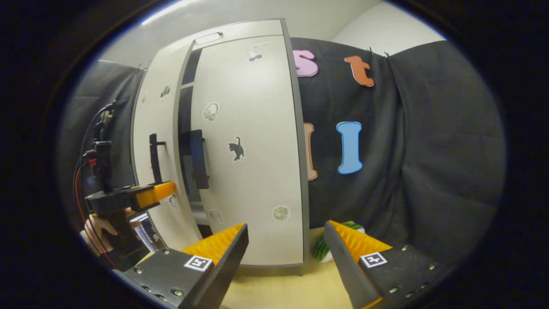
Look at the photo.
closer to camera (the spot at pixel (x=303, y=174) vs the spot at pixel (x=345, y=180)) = the spot at pixel (x=303, y=174)
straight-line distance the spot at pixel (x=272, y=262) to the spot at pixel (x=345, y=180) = 554 millimeters
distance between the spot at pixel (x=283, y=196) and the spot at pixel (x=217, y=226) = 192 millimeters
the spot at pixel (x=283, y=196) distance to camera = 310 millimeters
